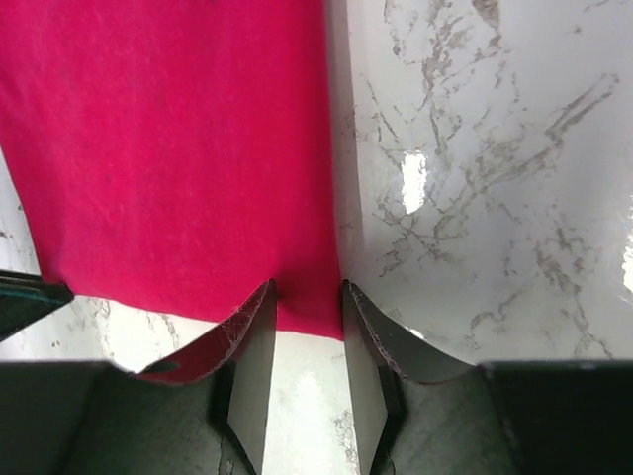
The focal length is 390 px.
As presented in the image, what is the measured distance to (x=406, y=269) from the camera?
0.450ft

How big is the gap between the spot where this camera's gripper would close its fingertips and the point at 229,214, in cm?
5.2

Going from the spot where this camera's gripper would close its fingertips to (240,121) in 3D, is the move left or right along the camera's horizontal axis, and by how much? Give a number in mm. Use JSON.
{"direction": "left", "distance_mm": 28}

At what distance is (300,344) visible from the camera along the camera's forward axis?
176 mm

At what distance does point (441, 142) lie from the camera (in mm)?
119

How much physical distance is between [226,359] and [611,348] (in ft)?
0.349

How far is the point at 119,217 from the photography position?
218 millimetres

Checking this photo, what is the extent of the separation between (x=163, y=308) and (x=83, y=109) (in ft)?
0.390

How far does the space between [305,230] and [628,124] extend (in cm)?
10.1

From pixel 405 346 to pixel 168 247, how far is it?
15.0cm

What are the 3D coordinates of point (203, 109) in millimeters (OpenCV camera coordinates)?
(-47, -55, 164)

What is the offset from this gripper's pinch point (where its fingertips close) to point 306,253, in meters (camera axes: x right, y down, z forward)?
(-0.001, -0.015, 0.004)

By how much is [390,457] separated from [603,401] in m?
0.045

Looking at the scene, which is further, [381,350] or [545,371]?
[381,350]

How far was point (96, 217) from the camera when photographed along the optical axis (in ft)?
0.755

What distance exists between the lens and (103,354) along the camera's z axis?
11.77 inches

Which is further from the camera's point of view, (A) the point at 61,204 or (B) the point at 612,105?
(A) the point at 61,204

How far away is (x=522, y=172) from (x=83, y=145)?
0.224 m

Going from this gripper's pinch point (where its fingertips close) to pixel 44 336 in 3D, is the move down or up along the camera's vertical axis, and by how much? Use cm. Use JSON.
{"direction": "down", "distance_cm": 7.3}

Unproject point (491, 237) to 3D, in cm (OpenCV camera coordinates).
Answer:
(5.4, 0.0, 11.8)

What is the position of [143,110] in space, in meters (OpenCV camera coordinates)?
(-0.082, -0.061, 0.184)

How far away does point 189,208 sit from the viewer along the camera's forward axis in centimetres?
18.5

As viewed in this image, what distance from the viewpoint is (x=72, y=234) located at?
248mm

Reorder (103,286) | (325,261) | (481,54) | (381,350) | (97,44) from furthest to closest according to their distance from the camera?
1. (103,286)
2. (97,44)
3. (325,261)
4. (481,54)
5. (381,350)

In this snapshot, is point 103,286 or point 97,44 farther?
point 103,286

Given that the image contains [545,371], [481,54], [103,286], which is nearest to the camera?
[545,371]

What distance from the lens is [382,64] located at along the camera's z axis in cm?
12.3
